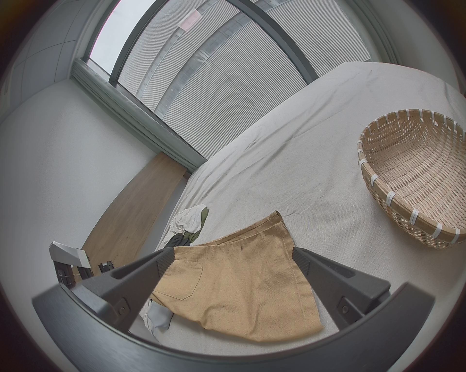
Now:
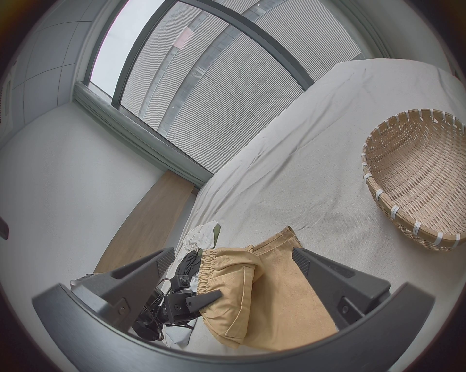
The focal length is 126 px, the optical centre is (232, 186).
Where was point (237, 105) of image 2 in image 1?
[237, 91]
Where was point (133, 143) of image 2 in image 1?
[127, 122]
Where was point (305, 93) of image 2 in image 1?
[308, 86]
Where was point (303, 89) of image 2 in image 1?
[306, 83]
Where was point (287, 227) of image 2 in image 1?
[275, 212]
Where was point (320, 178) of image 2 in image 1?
[314, 166]
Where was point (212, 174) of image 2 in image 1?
[205, 159]
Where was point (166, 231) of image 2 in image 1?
[155, 213]
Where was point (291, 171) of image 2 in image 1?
[284, 158]
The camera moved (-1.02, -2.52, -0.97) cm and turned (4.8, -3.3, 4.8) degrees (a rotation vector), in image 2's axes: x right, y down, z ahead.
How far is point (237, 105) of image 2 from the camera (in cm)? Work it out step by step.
In image 1: (237, 91)
Lens distortion: too large to triangulate
Depth: about 105.1 cm
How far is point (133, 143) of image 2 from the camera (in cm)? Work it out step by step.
In image 1: (127, 122)
Lens distortion: too large to triangulate
Depth: about 118.9 cm
